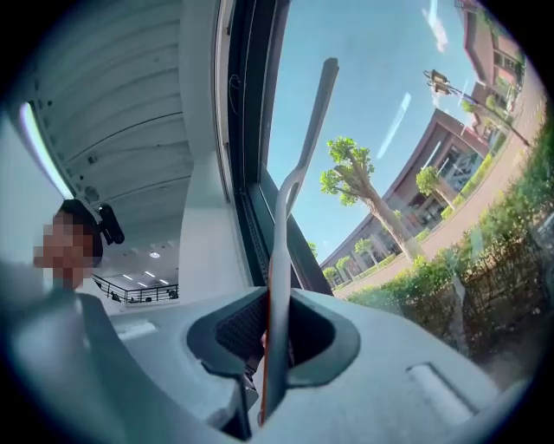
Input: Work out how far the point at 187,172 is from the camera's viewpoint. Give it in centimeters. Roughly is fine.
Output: 121 cm
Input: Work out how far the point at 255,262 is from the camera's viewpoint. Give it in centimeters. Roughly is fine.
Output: 38 cm
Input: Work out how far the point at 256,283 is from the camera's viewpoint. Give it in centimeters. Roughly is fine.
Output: 35 cm
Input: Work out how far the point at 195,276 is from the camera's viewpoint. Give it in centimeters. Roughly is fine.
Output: 35 cm
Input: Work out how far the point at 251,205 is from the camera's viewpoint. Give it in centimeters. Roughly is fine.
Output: 47 cm
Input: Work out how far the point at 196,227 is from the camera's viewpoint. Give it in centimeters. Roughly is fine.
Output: 46 cm
